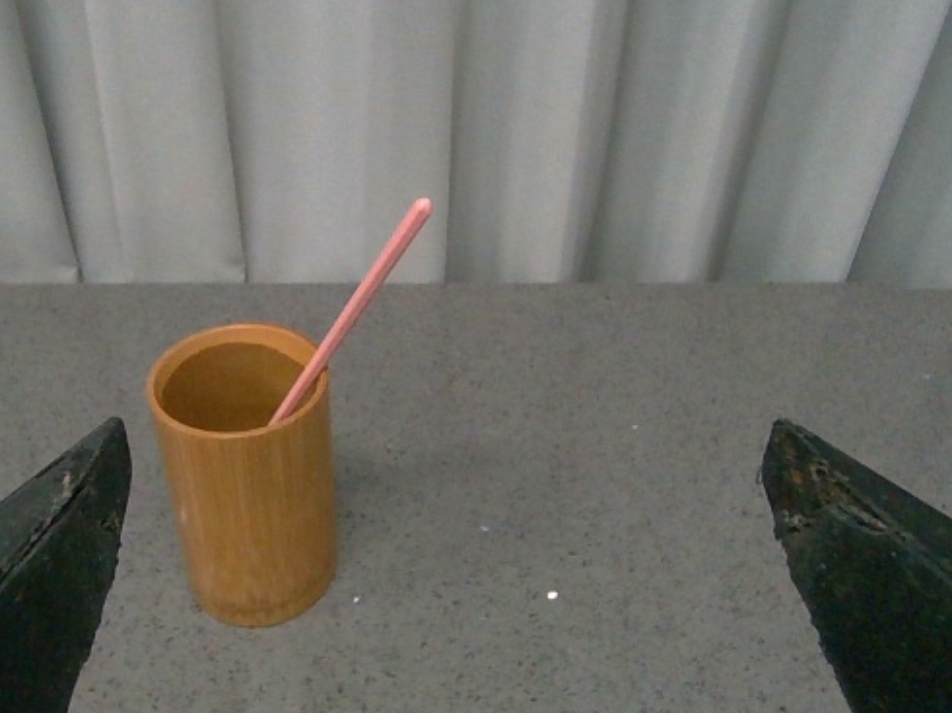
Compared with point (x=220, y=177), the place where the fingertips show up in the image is lower.
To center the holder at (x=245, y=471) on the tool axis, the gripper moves 6 cm to the left and 17 cm down.
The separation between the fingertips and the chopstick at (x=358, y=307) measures 23 cm.
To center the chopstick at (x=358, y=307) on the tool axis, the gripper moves 1 cm to the left and 11 cm down.
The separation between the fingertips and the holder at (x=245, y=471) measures 24 cm.
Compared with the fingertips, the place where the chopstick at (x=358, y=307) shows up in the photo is higher.
